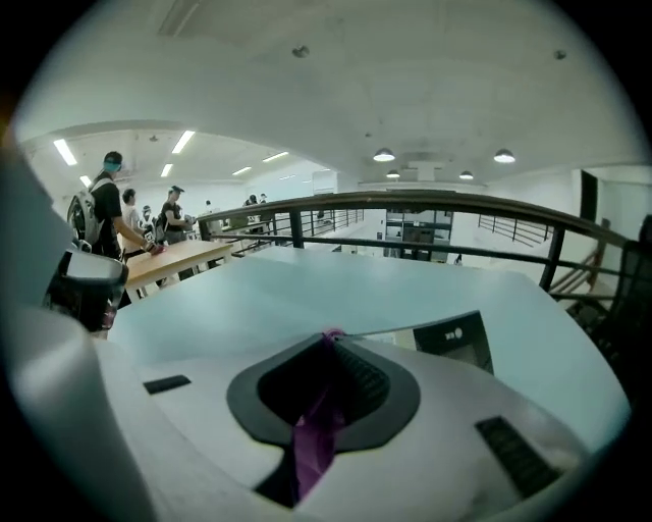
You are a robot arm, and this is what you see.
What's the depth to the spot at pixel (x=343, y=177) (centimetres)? The camera is 514.7 centimetres from the spot at pixel (x=343, y=177).
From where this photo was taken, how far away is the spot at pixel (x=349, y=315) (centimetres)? Approximately 29.5 centimetres.
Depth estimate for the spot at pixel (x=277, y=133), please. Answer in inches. 83.1 inches, roughly.
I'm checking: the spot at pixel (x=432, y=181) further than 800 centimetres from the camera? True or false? False
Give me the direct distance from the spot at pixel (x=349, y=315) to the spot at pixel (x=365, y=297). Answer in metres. Close to 0.078 metres.
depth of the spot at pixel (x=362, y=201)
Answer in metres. 0.653 metres from the camera.
